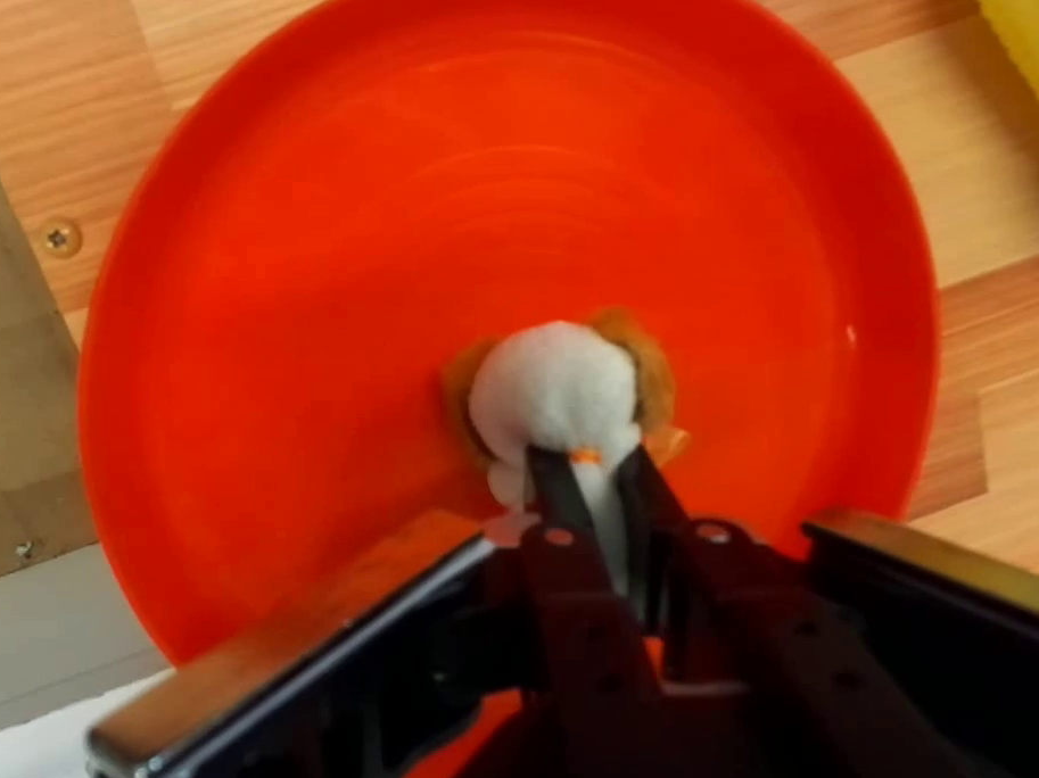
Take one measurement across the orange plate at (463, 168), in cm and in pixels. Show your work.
True size ≈ 17.6 cm
Edges: (84, 363), (916, 212)
Size in the image = sqrt((916 - 84)^2 + (363 - 212)^2) = 846 px
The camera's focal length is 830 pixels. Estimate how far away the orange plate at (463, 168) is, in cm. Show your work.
Distance from the camera = focal length * true size / size in the image = 830 * 17.6 / 846 = 17.3 cm
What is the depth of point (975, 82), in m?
0.195
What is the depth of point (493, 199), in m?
0.182
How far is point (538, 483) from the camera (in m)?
0.152
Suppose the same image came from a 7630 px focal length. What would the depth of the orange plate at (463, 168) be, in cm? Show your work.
Distance from the camera = focal length * true size / size in the image = 7630 * 17.6 / 846 = 158.7 cm
